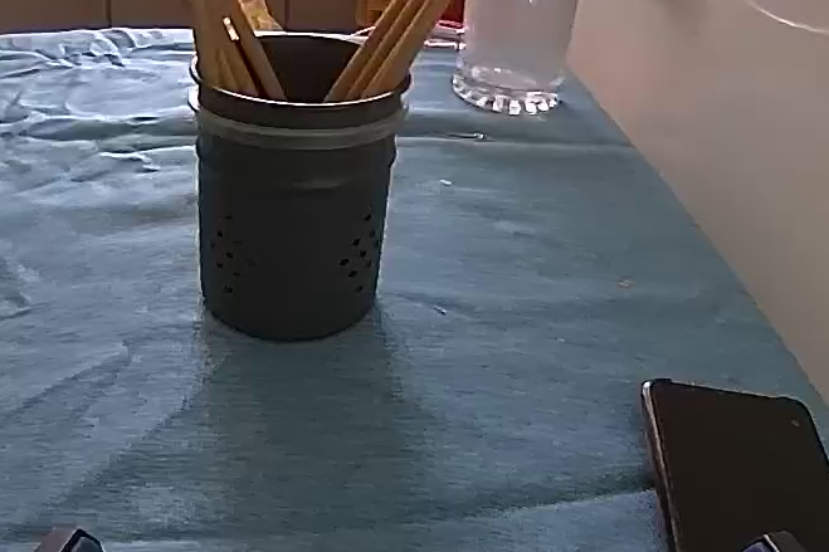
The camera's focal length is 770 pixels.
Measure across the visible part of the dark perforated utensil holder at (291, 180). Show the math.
Physical size: about 12.4 cm
Opposite edges: (298, 33), (298, 340)
Apparent size = 340 - 33 = 307 px
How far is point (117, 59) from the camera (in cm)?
52.4
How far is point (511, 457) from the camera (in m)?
0.264
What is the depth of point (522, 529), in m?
0.237
